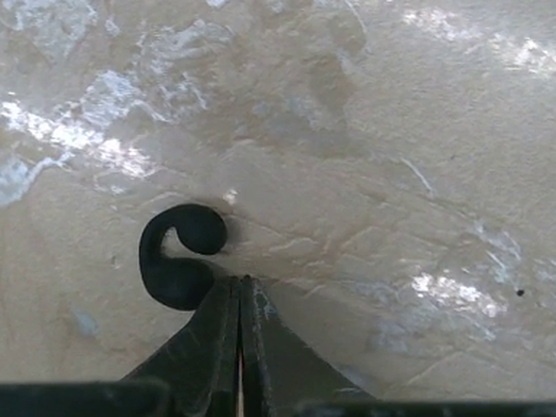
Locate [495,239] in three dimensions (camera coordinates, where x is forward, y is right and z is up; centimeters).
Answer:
(14.2, 5.3, -0.8)

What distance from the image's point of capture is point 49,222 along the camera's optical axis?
15.2 centimetres

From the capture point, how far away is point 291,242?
0.15 metres

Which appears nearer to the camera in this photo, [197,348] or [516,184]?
[197,348]

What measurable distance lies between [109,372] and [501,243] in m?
0.11

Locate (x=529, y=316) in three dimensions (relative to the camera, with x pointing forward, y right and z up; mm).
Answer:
(146, 63, -27)

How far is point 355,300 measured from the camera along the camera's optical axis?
149mm

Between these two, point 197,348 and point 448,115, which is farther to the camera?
point 448,115

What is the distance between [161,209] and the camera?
0.485ft

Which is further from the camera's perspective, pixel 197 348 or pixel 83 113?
pixel 83 113

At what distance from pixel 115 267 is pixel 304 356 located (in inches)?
3.13

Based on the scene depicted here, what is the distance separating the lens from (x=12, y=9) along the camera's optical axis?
0.14 m

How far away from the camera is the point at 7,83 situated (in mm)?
144

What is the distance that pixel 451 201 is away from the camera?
141mm

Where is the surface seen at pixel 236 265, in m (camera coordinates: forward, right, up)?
(0.150, -0.011, -0.015)

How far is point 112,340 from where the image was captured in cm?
15.9

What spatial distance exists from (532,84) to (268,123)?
61 millimetres

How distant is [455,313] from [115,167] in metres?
0.10

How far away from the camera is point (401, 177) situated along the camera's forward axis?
0.14 m

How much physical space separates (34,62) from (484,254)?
12.3 centimetres
